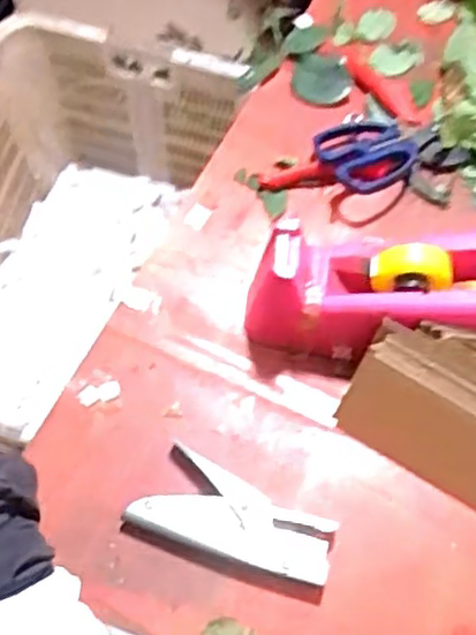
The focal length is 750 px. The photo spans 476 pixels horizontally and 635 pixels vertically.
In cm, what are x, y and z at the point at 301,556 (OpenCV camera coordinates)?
(4.5, 17.0, 52.0)

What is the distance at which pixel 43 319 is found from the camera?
4.655ft

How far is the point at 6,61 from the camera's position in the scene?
1269mm

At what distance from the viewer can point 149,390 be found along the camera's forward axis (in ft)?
1.95

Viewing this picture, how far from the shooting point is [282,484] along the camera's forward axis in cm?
56.9

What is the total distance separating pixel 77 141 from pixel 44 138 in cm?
9.2

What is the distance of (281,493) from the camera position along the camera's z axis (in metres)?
0.57

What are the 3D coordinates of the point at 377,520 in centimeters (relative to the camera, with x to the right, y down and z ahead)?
(10.6, 15.3, 55.4)

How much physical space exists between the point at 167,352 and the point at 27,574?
12.30 inches

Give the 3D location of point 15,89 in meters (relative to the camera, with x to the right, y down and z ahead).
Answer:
(-0.365, -0.370, 1.308)

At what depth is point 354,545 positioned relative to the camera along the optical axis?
54.7 centimetres

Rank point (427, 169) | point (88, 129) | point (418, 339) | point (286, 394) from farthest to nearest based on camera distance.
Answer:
point (88, 129)
point (427, 169)
point (286, 394)
point (418, 339)

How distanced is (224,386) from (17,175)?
1.07m

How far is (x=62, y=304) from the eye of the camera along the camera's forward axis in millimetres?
1419

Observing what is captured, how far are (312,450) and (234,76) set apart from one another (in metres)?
0.89

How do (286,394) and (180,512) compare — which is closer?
(180,512)

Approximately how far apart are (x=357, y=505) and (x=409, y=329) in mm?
139

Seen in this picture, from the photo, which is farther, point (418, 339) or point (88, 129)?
point (88, 129)

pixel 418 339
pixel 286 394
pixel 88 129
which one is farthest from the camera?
pixel 88 129

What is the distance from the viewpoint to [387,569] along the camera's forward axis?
539 millimetres

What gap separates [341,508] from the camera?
0.56 meters

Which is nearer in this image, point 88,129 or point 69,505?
point 69,505

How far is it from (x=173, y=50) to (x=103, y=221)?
362 mm
